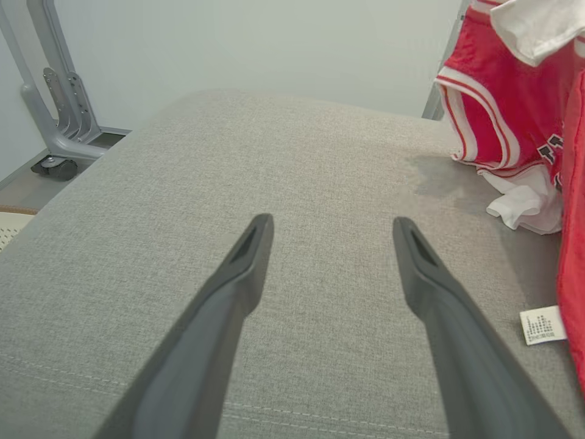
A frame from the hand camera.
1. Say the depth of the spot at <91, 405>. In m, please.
About 0.201 metres.
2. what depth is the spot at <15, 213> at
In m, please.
About 0.600 metres.
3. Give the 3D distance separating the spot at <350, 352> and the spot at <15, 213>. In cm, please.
About 70.1 centimetres.
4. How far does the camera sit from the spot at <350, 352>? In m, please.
About 0.213 metres.
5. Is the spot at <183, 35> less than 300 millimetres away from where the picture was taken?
No.
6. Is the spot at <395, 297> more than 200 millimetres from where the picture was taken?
Yes.
